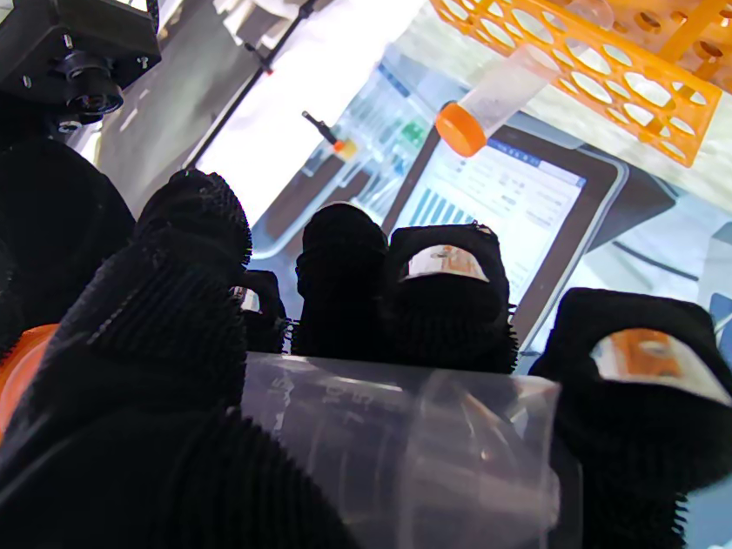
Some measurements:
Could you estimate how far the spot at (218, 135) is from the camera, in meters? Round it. The camera sees the spot at (218, 135) at a depth of 1.41 m.
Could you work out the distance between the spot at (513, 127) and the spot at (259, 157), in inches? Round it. A string stretched from the spot at (513, 127) to the spot at (259, 157) would measure 26 in.
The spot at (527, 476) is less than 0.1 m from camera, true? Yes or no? Yes
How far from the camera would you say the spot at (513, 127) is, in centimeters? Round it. The spot at (513, 127) sits 84 cm from the camera.
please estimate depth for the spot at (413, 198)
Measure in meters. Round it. In this image, the depth of the spot at (413, 198) is roughly 0.92 m.
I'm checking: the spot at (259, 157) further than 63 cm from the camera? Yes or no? Yes
